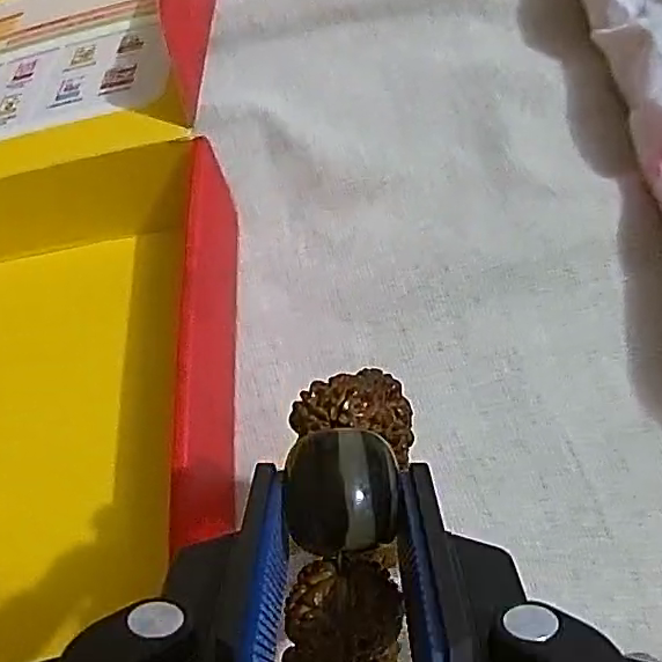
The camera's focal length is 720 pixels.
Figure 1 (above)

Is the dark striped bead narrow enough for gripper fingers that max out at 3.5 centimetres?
Yes.
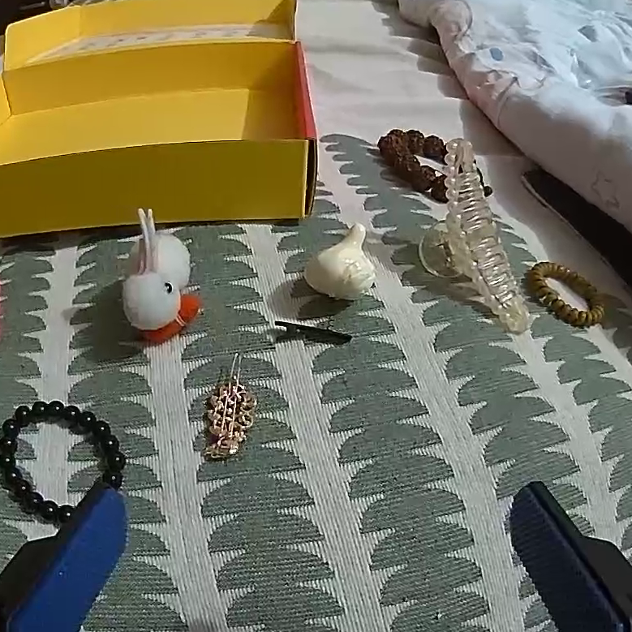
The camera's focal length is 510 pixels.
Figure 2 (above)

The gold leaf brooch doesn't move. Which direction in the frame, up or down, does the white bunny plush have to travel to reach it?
Down.
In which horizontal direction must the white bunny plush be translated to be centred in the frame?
Right.
